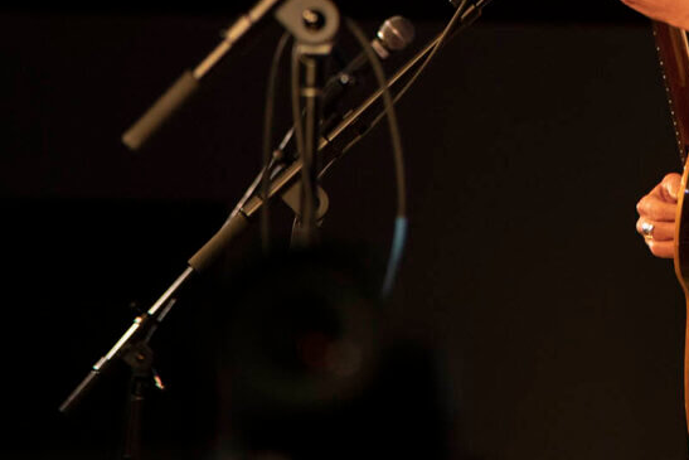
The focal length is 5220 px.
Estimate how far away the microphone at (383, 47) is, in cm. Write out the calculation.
Opposite edges: (406, 18), (328, 100)
Physical span parallel to the image plane ≈ 13.4 cm
Apparent span = √((406 − 328)² + (100 − 18)²) = 113 px
Depth = focal length × physical span / apparent span = 5220 × 13.4 / 113 = 619.0 cm
